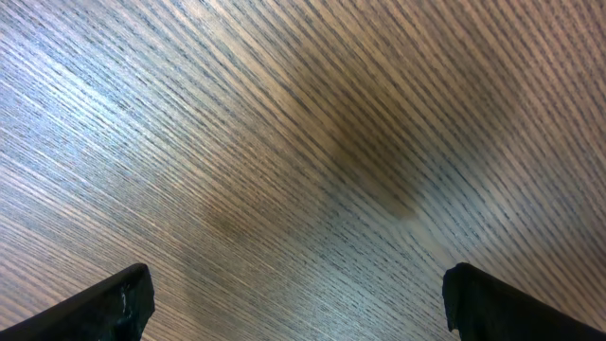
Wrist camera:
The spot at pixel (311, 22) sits 9 cm from the camera.
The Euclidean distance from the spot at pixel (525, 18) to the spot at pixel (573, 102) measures 3 cm.
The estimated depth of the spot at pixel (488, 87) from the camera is 9 cm.
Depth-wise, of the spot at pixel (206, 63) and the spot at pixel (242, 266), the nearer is the spot at pixel (206, 63).
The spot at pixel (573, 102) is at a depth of 9 cm.
